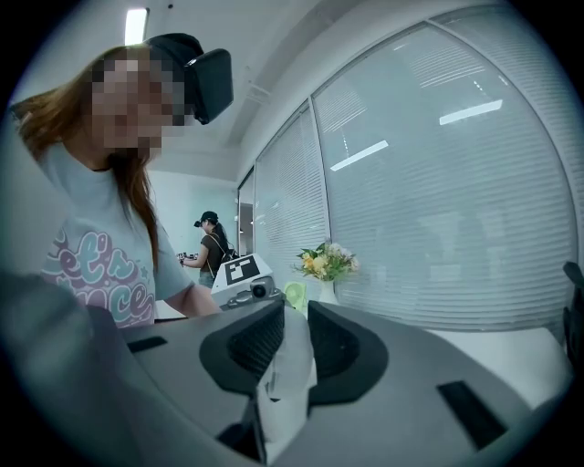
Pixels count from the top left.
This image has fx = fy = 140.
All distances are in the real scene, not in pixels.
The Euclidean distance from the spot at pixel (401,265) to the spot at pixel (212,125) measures 339.8cm.
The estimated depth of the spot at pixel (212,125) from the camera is 203.4cm.
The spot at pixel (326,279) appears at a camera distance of 52.7cm.
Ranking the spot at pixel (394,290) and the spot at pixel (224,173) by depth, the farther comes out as the spot at pixel (224,173).
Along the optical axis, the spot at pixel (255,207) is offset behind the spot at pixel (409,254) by 125.4cm.
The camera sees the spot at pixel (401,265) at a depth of 45.6cm.
